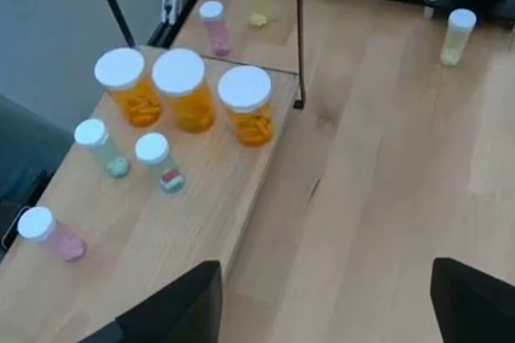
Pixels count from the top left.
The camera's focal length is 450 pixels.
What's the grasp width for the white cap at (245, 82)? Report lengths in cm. 4cm
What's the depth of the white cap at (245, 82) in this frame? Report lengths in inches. 15in
